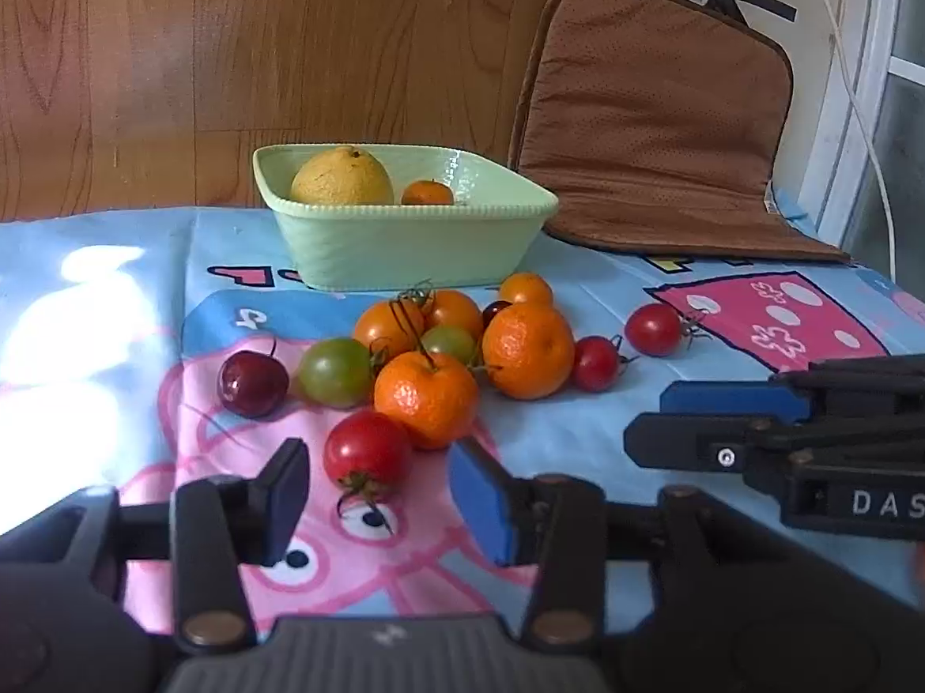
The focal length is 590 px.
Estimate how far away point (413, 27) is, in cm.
45.2
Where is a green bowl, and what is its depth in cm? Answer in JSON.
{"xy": [414, 246], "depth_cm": 31.5}
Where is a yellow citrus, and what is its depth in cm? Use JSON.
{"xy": [341, 177], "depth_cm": 35.1}
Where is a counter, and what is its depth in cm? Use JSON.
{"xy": [58, 341], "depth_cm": 25.3}
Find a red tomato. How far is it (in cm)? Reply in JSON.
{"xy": [367, 452], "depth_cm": 18.5}
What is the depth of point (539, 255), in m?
0.407
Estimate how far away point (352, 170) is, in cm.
35.3
